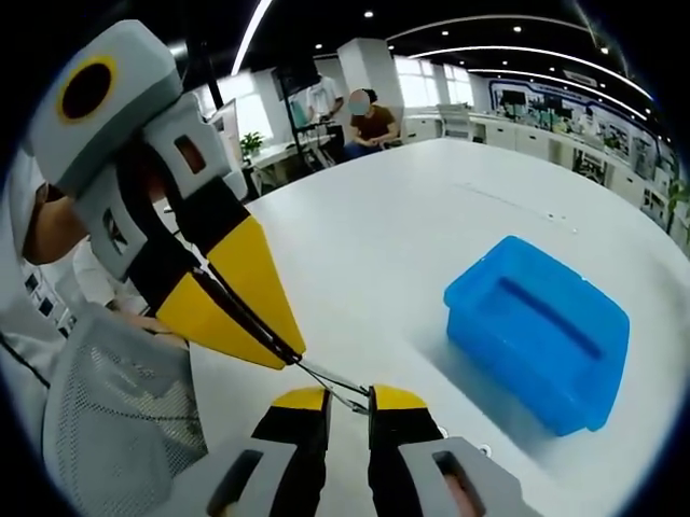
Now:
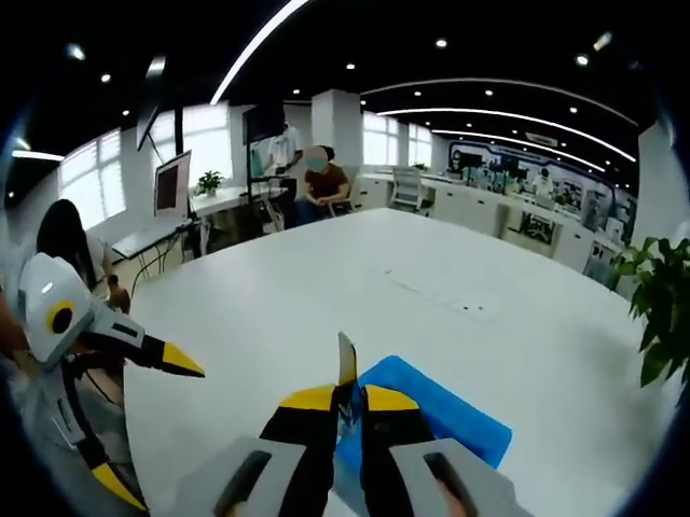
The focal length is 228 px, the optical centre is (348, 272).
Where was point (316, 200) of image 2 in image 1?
[367, 142]
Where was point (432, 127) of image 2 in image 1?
[468, 67]
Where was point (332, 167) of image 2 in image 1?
[377, 108]
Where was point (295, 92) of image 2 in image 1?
[318, 46]
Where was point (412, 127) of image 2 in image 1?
[447, 68]
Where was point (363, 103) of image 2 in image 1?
[392, 48]
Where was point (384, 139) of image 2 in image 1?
[421, 81]
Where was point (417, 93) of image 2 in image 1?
[445, 32]
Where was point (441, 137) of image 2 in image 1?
[479, 76]
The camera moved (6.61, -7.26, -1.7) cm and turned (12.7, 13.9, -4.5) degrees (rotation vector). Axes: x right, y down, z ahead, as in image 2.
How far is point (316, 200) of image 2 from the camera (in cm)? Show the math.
In image 1: (367, 142)
Lens distortion: too large to triangulate
Depth by eye ≈ 202.3 cm
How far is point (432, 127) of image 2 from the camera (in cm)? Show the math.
In image 1: (468, 67)
Lens distortion: too large to triangulate
Depth by eye ≈ 467.9 cm
